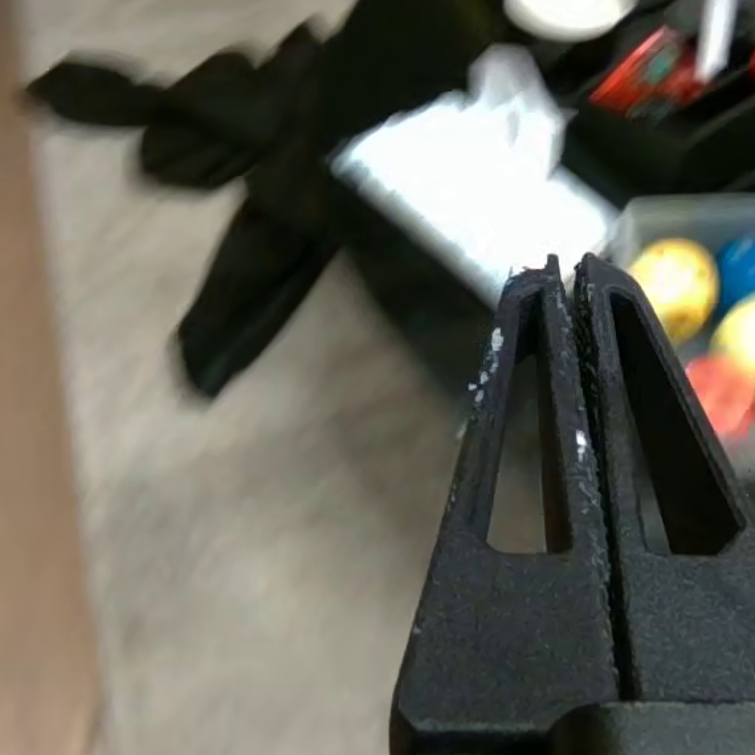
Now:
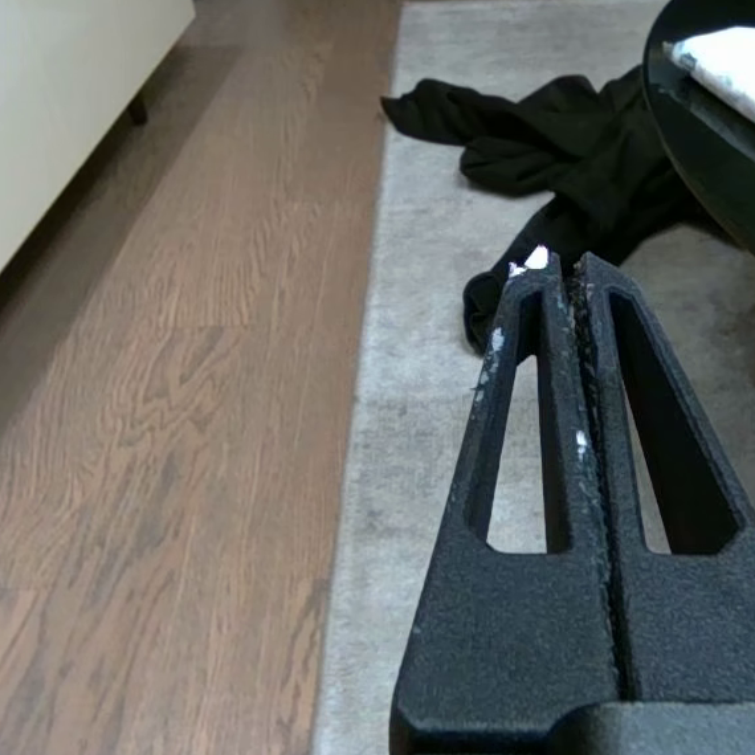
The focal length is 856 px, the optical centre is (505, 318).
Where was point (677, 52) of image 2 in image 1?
[344, 161]
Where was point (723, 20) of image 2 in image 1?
[386, 88]
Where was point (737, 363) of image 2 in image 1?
hidden
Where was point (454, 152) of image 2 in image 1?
[123, 143]
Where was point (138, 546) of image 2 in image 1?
out of view
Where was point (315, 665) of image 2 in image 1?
out of view
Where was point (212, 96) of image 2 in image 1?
out of view
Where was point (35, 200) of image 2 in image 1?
out of view
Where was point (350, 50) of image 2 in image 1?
out of view
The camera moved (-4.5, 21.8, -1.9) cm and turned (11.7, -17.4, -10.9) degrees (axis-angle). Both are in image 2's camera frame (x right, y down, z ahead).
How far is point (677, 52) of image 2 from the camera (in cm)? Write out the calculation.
Match in image 1: (344, 161)
Lens distortion: small
Corrected for the turn = (344, 161) rotated by (-11.7, 17.4, 10.9) degrees = (621, 336)
Disparity in y = 336 − 52 = 284 px
Pixels from centre = 336 − 318 = 18 px
Depth = (focal length × move down − pixels from centre × move ahead) ÷ disparity = (856 × 21.8 − 18 × (-1.9)) ÷ 284 = (18660.8 − (-34.2)) ÷ 284 = 18695 ÷ 284 = 65.8 cm
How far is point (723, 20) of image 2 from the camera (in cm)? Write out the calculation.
Match in image 1: (386, 88)
Lens distortion: small
Corrected for the turn = (386, 88) rotated by (-11.7, 17.4, 10.9) degrees = (675, 274)
Disparity in y = 274 − 20 = 254 px
Pixels from centre = 274 − 318 = -44 px
Depth = (focal length × move down − pixels from centre × move ahead) ÷ disparity = (856 × 21.8 − (-44) × (-1.9)) ÷ 254 = (18660.8 − 83.6) ÷ 254 = 18577.2 ÷ 254 = 73.1 cm
